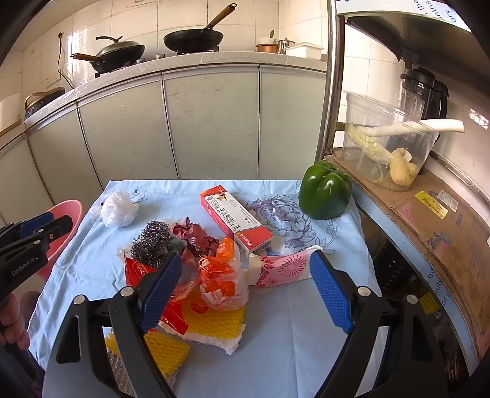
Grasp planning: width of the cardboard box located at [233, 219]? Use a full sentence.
A gripper closing on the cardboard box located at [233, 219] needs an opening of about 1.8 inches.
